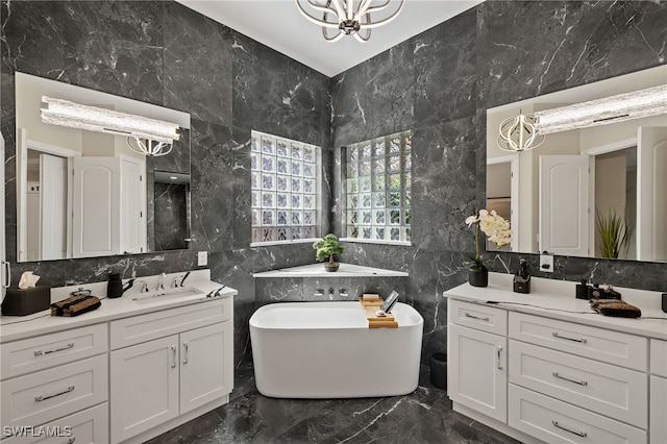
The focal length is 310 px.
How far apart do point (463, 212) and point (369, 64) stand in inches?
78.5

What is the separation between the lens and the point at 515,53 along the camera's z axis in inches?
96.5

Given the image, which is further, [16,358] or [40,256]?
[40,256]

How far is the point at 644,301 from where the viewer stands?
1.91 metres

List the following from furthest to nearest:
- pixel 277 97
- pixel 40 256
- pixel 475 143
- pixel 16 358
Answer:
pixel 277 97 > pixel 475 143 > pixel 40 256 > pixel 16 358

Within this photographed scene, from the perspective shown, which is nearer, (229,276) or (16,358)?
(16,358)

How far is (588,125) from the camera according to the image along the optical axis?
213 centimetres

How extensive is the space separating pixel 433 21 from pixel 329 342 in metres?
2.99

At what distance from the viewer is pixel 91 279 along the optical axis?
217cm

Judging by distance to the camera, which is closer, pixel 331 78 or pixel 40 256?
pixel 40 256

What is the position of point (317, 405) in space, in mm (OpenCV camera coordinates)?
(-123, 1404, 2363)

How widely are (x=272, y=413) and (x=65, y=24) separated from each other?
3.06 metres

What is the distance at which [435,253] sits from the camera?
2.93m

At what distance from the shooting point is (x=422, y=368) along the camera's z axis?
2.97 m

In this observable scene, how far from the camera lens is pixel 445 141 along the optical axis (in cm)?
287

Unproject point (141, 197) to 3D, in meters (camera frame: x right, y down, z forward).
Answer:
(-1.49, -0.19, 2.39)

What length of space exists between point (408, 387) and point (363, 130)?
8.63 feet

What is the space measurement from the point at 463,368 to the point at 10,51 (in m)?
3.60

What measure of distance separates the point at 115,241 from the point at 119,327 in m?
0.72

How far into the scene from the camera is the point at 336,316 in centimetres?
304

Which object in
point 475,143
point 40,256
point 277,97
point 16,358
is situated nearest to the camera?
point 16,358

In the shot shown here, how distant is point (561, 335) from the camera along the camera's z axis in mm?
1794

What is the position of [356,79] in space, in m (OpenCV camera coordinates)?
(0.28, -1.67, 3.63)
